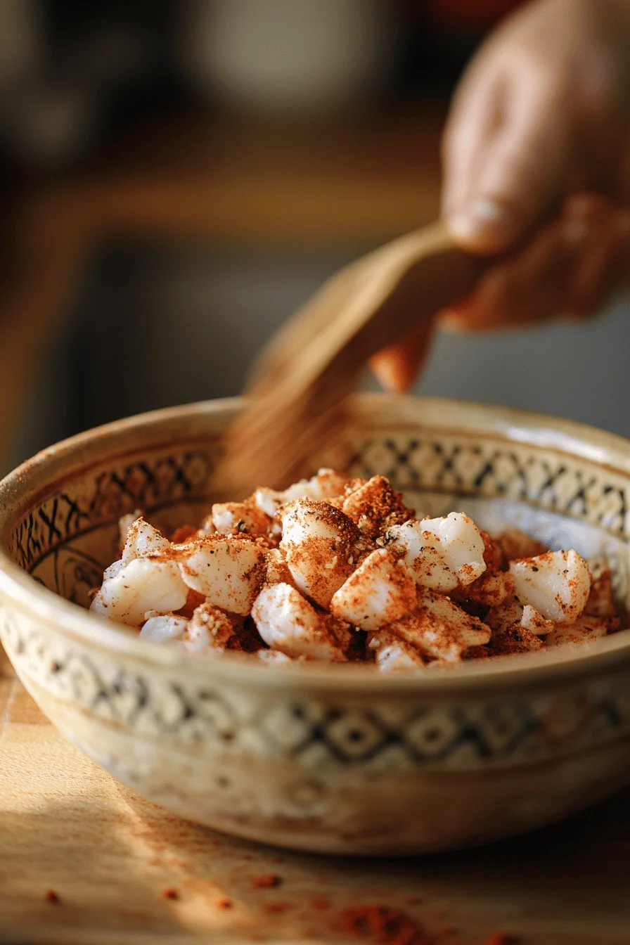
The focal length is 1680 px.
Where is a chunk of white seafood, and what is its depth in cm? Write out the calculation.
Position in the image: (318, 547)
Endpoints: (308, 499), (329, 605)
Span in pixels = √((329 - 308)² + (605 - 499)²) = 108 px
Actual span ≈ 3.1 cm
Depth = focal length · actual span / span in pixels = 1680 · 3.1 / 108 = 48.2 cm
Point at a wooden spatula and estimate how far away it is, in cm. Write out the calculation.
Position in the image: (335, 354)
Endpoints: (218, 489), (445, 228)
Span in pixels = √((445 - 218)² + (489 - 228)²) = 346 px
Actual span ≈ 11.5 cm
Depth = focal length · actual span / span in pixels = 1680 · 11.5 / 346 = 55.8 cm
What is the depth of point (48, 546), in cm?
50.3
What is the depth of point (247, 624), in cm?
47.8
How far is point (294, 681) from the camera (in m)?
0.408
